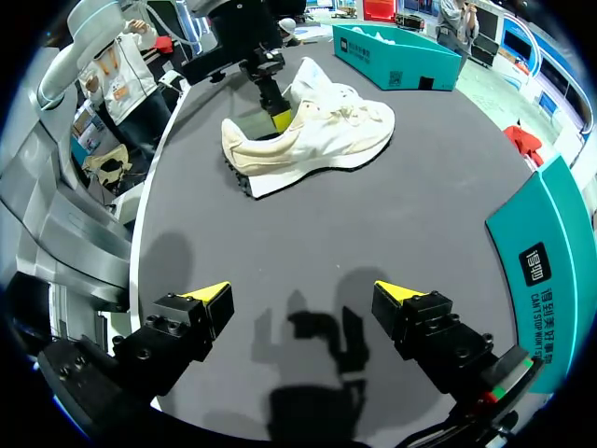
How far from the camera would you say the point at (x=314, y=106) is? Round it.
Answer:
Around 22 centimetres
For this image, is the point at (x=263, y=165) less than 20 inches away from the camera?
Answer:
Yes
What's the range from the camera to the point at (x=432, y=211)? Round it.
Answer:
Around 25 centimetres
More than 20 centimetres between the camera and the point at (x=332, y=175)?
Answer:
Yes
